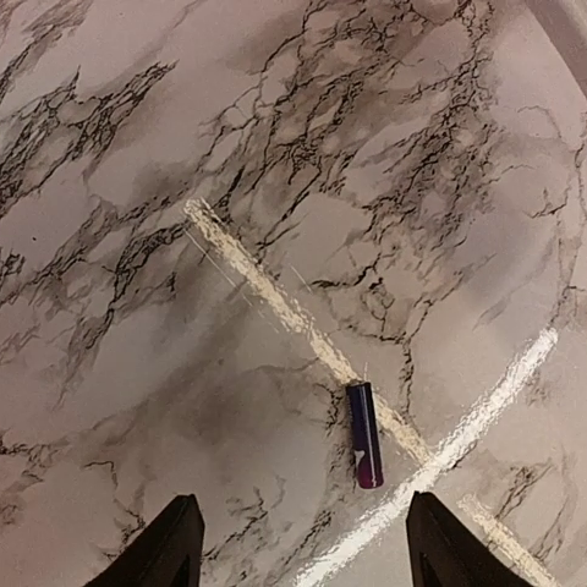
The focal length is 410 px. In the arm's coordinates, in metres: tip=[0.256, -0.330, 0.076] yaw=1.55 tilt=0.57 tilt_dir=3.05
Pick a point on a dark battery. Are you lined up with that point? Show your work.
Dark battery: pixel (358, 391)
Where the gripper would land: (297, 457)
Error right in the picture ≈ 0.023 m
Error up in the picture ≈ 0.027 m
Picture right, in the arm's axes = (cos(yaw), sin(yaw)) = (cos(1.55), sin(1.55)) = (0.021, 1.000)
Picture up, in the arm's axes = (-sin(yaw), cos(yaw)) = (-1.000, 0.021)
Move = error right · picture right + error up · picture up = 0.023 · (0.021, 1.000) + 0.027 · (-1.000, 0.021) = (-0.027, 0.024) m
Goal = tip + move = (0.256, -0.330) + (-0.027, 0.024) = (0.229, -0.306) m
Length of the move = √((-0.027)² + 0.024²) = 0.036 m
Lined up (within 0.02 m)? 0.036 ≥ 0.02, so no
